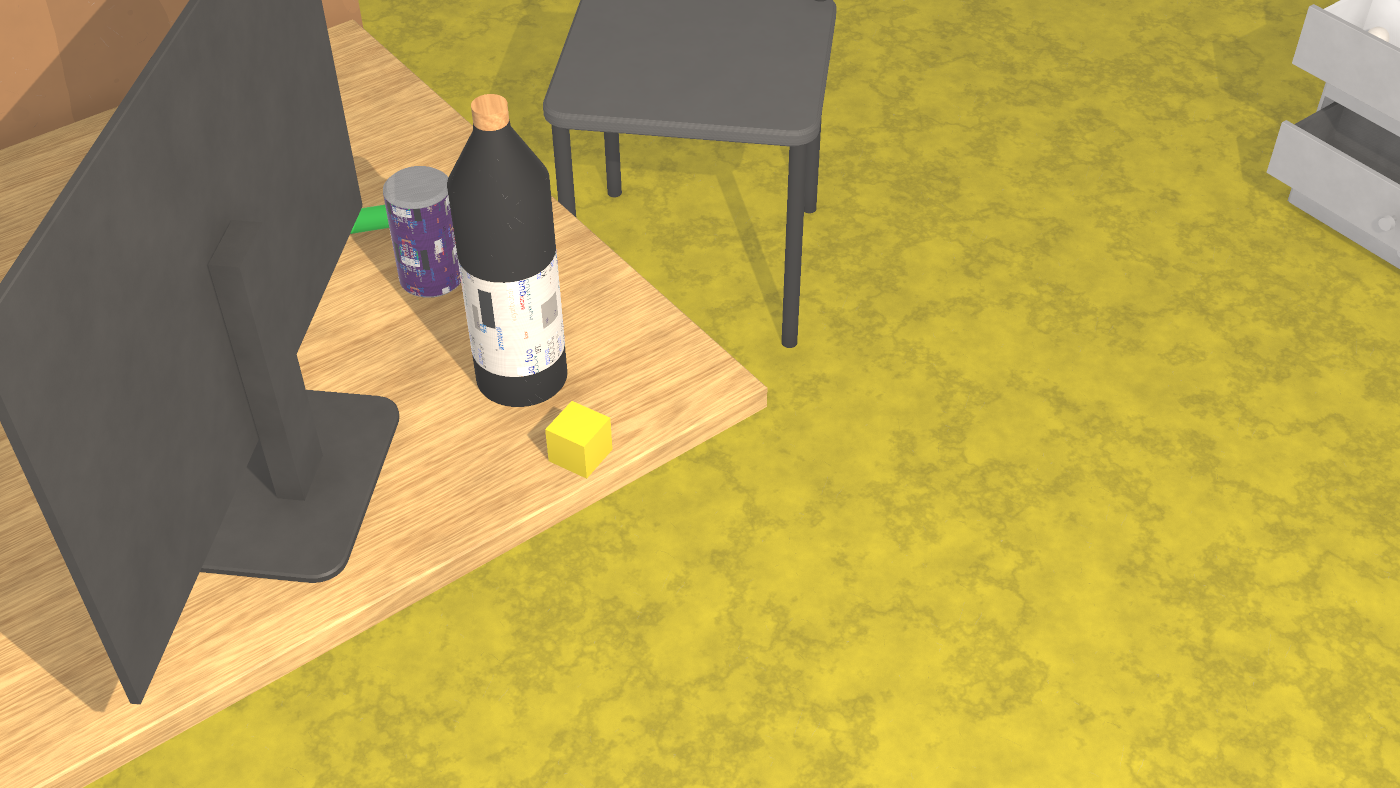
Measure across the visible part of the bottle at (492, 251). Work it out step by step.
Physical size ≈ 8.5 cm
Edge pixels: (457, 255), (555, 245)
Size in pixels = √((555 - 457)² + (255 - 245)²) = 99 px
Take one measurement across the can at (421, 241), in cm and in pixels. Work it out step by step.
Physical size ≈ 13.3 cm
Edge pixels: (412, 166), (429, 297)
Size in pixels = √((429 - 412)² + (297 - 166)²) = 132 px
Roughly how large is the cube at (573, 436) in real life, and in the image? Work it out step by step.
Physical size ≈ 6.0 cm
Edge pixels: (549, 425), (608, 452)
Size in pixels = √((608 - 549)² + (452 - 425)²) = 65 px
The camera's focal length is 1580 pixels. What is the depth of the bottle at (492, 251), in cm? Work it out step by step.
Depth = focal length · physical size / size in pixels = 1580 · 8.5 / 99 = 135.7 cm
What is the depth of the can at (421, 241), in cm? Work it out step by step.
Depth = focal length · physical size / size in pixels = 1580 · 13.3 / 132 = 159.2 cm
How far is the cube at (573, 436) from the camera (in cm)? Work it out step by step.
Depth = focal length · physical size / size in pixels = 1580 · 6.0 / 65 = 145.8 cm
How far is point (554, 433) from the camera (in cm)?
140.6
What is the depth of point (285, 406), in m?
1.33
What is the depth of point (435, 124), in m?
1.81
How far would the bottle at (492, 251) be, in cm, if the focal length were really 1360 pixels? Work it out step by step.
Depth = focal length · physical size / size in pixels = 1360 · 8.5 / 99 = 116.8 cm
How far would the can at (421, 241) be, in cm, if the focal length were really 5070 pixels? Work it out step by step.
Depth = focal length · physical size / size in pixels = 5070 · 13.3 / 132 = 510.8 cm
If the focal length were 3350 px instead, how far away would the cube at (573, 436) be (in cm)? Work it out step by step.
Depth = focal length · physical size / size in pixels = 3350 · 6.0 / 65 = 309.2 cm
